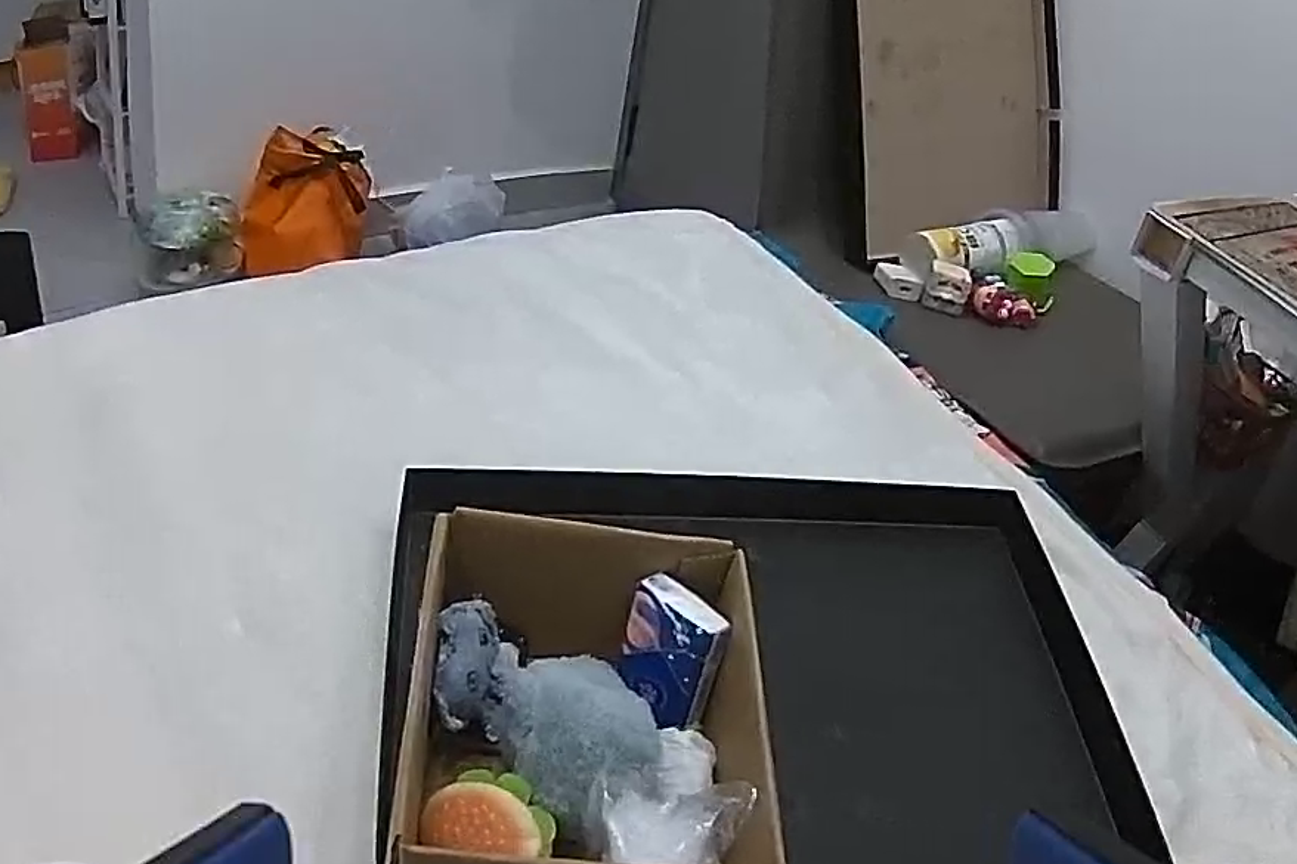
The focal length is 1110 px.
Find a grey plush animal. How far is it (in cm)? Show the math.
Pixel: (572, 728)
Opposite edges: (500, 750), (579, 656)
Size in pixels = sqrt((579 - 500)^2 + (750 - 656)^2) = 123 px
Real size: about 5.4 cm
Distance = focal length * real size / size in pixels = 1110 * 5.4 / 123 = 48.7 cm
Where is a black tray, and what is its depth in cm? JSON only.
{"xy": [932, 688], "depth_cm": 60.0}
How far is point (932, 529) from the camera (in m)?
0.70
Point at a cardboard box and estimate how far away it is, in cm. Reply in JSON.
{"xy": [563, 582], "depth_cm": 53.1}
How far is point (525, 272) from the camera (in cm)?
88.9
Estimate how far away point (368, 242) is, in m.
1.63
